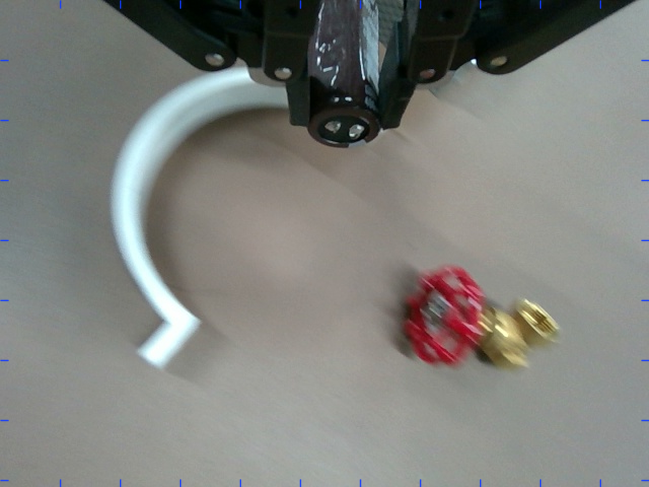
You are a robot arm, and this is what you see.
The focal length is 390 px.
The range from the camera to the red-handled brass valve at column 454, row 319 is 0.186 m.
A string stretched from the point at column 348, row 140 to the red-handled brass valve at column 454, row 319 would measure 0.097 m.
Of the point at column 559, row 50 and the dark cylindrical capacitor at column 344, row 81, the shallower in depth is the dark cylindrical capacitor at column 344, row 81.
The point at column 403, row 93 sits 0.133 m from the camera.
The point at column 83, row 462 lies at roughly 0.167 m from the camera.
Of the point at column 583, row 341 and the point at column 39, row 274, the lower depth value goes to the point at column 39, row 274.
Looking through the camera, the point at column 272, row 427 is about 0.190 m away.
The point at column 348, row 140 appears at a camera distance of 0.165 m.
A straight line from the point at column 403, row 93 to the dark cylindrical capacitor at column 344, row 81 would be 0.025 m long.
